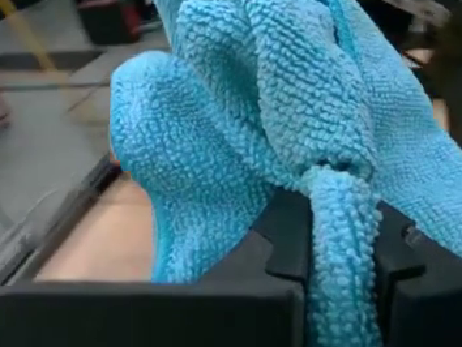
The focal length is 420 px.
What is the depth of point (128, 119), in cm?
11.4
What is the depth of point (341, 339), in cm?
7.0
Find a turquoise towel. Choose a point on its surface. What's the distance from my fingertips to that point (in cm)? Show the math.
Where the fingertips would meet: pixel (319, 202), depth ~ 11.0 cm
Turquoise towel: pixel (281, 102), depth ~ 10.1 cm
Ahead = object depth - fingertip depth = 10.1 - 11.0 = -0.9 cm
Right of the fingertips ~ -1.0 cm
Down from the fingertips ~ -2.5 cm
Straight-line distance = sqrt(ahead**2 + right**2 + down**2) = sqrt((-0.9)**2 + (-1.0)**2 + (-2.5)**2) = 2.8 cm
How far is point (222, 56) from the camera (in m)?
0.112
